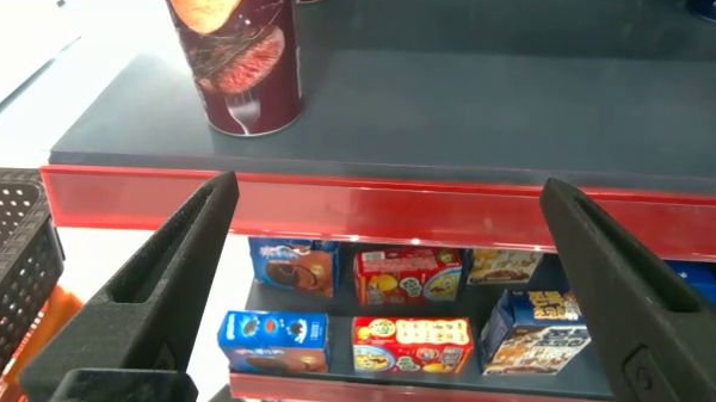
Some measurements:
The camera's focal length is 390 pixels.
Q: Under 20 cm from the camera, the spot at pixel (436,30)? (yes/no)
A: no
